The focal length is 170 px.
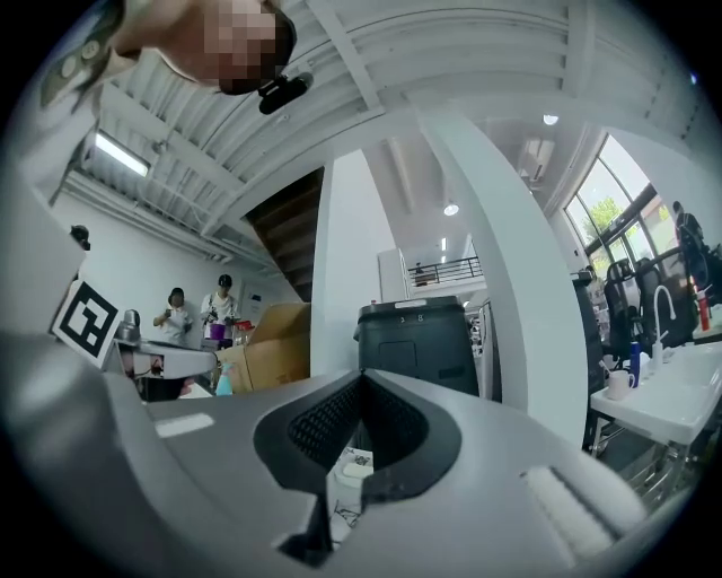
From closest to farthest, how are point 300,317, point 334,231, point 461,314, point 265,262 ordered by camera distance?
point 461,314
point 300,317
point 334,231
point 265,262

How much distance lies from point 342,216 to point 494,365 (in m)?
1.409

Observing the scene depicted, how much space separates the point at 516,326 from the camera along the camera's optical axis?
0.366 meters

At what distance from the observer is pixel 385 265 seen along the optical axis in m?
1.924

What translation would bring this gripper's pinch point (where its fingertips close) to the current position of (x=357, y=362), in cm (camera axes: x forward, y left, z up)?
(96.0, 3.7, -45.2)

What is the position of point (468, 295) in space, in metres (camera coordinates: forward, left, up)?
(5.186, -3.523, -0.292)

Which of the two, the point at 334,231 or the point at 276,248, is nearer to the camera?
the point at 334,231

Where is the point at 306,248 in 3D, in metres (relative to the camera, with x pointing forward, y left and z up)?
(2.121, 0.746, 0.489)

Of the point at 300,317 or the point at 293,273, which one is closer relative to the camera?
the point at 300,317

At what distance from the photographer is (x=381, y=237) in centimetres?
240.5

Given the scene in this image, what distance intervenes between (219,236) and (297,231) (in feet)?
4.774

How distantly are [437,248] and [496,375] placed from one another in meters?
5.572

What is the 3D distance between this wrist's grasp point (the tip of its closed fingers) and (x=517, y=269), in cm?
51.4

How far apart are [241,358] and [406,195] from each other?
5.517 metres

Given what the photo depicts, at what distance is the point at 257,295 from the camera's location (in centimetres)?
326.3

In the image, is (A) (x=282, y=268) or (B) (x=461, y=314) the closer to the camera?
(B) (x=461, y=314)

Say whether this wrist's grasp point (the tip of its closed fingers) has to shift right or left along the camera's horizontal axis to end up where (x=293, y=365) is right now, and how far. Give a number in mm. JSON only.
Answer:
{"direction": "left", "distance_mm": 384}

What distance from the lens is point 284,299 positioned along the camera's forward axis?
3.803 metres

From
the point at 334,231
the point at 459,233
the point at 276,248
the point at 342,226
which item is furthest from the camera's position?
the point at 459,233

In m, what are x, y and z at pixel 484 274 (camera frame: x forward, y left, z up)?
(0.600, -0.485, 0.047)

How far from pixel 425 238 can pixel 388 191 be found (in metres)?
2.066

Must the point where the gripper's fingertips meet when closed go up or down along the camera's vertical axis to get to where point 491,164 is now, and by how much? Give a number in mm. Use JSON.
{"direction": "up", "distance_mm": 520}

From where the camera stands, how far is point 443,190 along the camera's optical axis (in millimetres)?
4550

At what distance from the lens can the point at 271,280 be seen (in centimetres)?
362.9

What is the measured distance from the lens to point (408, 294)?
1915 millimetres

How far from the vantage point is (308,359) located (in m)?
0.976

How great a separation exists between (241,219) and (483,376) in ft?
9.599
